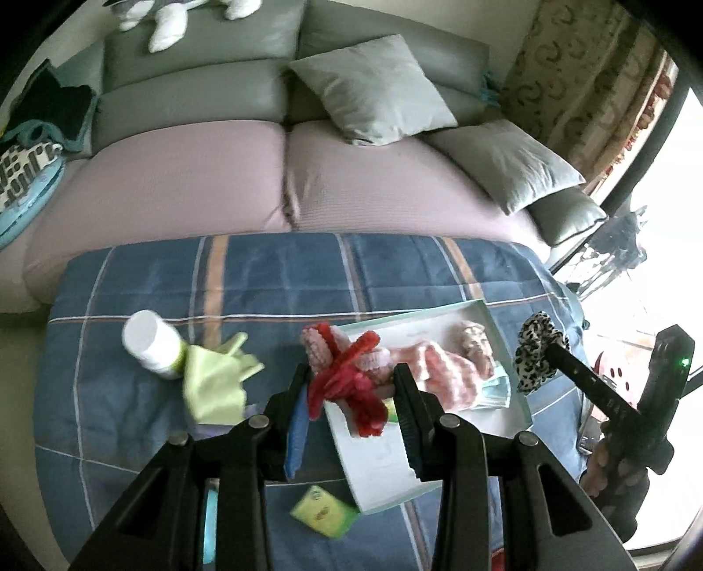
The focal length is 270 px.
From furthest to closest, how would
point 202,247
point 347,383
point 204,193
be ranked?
1. point 204,193
2. point 202,247
3. point 347,383

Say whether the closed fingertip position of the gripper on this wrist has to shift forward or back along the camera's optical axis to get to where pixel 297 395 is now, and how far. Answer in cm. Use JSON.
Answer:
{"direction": "back", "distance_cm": 4.4}

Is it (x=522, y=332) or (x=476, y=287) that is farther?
(x=476, y=287)

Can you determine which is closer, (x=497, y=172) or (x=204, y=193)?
(x=204, y=193)

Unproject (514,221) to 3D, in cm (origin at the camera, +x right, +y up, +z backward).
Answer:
(45.2, 22.3, -62.0)

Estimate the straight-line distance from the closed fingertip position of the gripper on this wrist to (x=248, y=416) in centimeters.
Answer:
19.7

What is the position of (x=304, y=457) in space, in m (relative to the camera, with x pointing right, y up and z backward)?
(-0.052, -0.176, -0.265)

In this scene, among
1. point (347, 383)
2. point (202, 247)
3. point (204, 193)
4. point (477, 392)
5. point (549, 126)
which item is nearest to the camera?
point (347, 383)

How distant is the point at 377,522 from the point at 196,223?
52.9 centimetres

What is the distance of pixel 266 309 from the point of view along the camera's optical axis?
0.345 metres

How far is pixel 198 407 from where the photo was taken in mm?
236

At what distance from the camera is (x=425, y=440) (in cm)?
6.8

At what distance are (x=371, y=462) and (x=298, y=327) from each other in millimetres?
193

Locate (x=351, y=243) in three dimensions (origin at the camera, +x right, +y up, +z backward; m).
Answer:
(0.002, 0.096, -0.441)

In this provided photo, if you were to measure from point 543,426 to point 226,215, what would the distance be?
2.184ft

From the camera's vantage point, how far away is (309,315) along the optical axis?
1.169ft

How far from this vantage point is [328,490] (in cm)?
25.0

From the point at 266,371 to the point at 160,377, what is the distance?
143mm

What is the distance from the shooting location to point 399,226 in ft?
1.650

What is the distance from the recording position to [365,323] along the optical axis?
33.7 centimetres

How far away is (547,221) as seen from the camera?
2.087 feet

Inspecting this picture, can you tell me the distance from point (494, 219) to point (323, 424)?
24.07 inches

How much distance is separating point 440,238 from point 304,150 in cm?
41.3

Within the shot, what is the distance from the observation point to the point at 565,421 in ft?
1.106

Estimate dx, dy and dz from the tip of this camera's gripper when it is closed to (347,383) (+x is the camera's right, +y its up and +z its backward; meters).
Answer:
(-0.001, 0.004, 0.031)

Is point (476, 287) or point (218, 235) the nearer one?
point (218, 235)

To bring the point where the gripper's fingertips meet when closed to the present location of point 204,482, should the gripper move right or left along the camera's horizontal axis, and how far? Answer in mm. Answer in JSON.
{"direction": "left", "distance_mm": 42}
